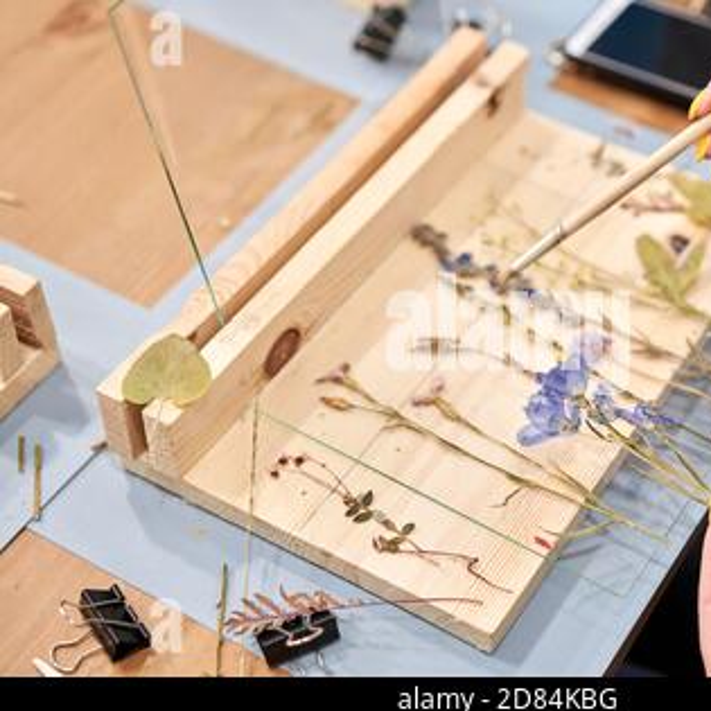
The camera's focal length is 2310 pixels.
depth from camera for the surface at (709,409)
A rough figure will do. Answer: 133 cm
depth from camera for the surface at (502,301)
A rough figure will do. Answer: 135 cm
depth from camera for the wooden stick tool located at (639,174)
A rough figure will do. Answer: 128 cm
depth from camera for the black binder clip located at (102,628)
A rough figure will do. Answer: 120 cm
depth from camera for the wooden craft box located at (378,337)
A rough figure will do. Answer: 132 cm
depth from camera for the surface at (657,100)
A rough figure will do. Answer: 150 cm
